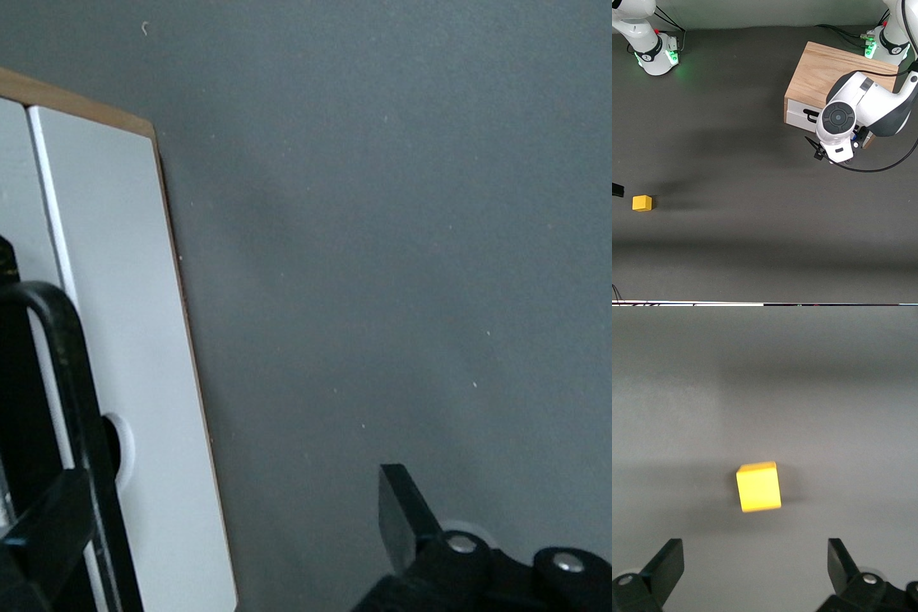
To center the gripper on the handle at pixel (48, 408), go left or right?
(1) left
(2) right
(1) left

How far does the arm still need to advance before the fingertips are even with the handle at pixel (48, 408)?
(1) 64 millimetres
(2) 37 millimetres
(2) 37 millimetres

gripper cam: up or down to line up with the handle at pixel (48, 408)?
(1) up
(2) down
(1) up

